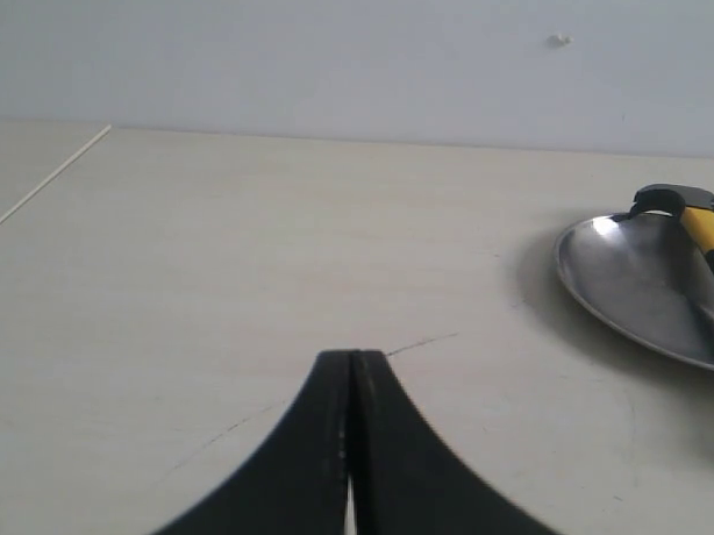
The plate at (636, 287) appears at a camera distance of 455 millimeters.
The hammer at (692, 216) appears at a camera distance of 469 millimeters.
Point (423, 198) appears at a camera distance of 577 millimeters.
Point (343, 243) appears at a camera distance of 504 millimeters.
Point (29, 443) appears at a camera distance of 330 millimeters.
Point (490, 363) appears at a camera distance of 388 millimeters.
